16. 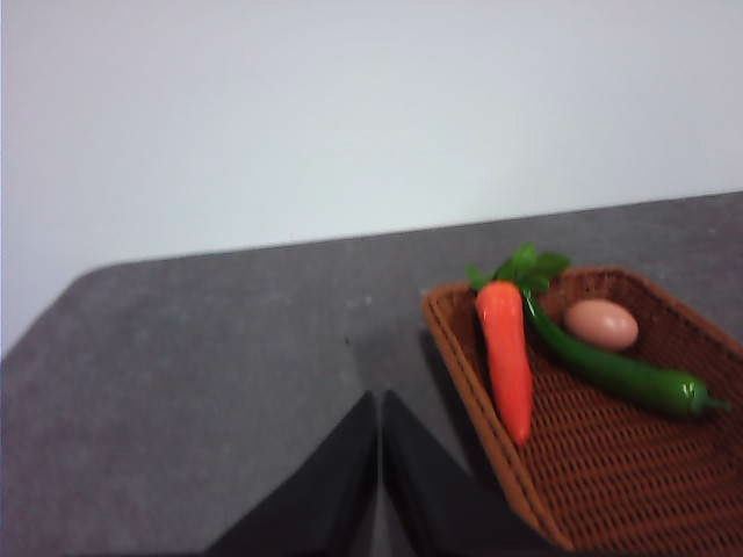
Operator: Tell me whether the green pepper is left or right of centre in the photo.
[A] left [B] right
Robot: B
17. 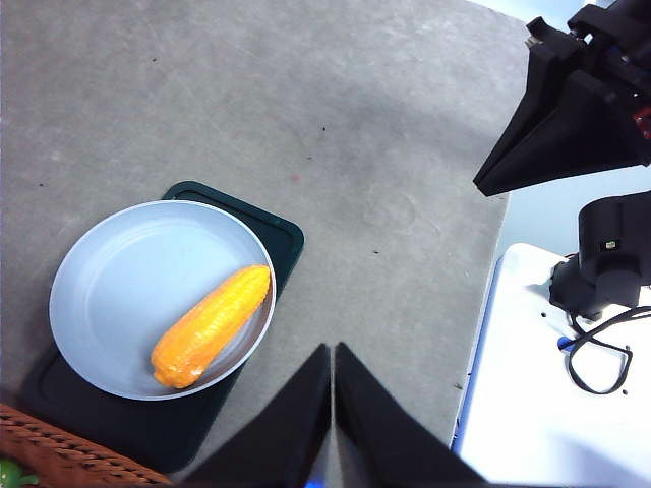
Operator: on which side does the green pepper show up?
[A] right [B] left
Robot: B
